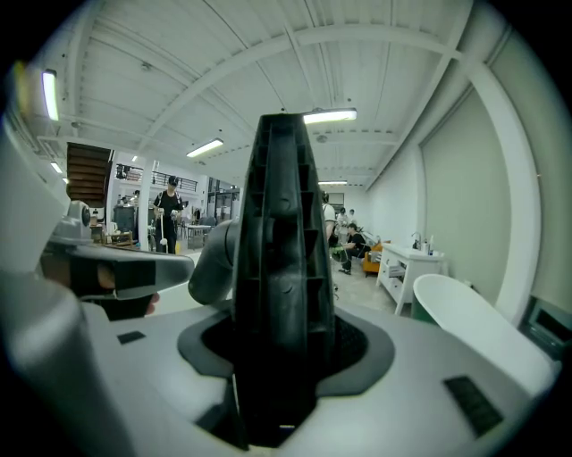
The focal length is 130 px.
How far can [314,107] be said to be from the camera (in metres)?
1.662

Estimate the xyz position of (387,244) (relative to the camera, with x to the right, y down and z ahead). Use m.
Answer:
(1.687, 0.235, 1.967)

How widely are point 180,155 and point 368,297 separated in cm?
549.4

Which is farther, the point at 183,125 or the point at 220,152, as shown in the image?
the point at 220,152

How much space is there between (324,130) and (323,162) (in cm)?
159.7

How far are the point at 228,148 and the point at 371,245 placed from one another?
4.231 metres

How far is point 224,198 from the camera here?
477.9cm

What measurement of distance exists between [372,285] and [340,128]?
3028mm

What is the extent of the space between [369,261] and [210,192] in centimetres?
564.0

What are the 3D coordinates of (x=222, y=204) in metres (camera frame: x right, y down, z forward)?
(-2.480, -0.967, 4.795)

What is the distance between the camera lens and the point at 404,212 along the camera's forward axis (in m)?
2.170

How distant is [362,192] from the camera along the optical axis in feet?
14.382

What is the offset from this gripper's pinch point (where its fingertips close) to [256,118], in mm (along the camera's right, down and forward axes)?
(-539, -2070, 1879)

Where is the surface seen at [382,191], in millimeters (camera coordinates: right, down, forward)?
(2812, -1155, 3450)

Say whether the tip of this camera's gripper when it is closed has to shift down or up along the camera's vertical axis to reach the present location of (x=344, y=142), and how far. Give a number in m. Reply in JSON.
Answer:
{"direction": "up", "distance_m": 1.796}

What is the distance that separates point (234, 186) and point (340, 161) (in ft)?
12.589

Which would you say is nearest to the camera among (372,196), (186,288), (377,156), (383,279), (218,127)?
(186,288)

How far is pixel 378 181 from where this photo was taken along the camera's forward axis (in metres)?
3.755

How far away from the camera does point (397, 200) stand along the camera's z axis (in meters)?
2.492

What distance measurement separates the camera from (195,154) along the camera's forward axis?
2.560m

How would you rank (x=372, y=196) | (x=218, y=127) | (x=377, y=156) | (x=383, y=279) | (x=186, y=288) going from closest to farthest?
(x=186, y=288) < (x=383, y=279) < (x=218, y=127) < (x=377, y=156) < (x=372, y=196)

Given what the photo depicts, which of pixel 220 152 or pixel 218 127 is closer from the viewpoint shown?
pixel 218 127

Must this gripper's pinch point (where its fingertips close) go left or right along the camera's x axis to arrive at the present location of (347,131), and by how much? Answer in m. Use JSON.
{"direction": "right", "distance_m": 1.198}

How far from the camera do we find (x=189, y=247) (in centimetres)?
396.3

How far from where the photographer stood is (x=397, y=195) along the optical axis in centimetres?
249.0

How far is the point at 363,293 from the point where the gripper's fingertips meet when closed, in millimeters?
2349
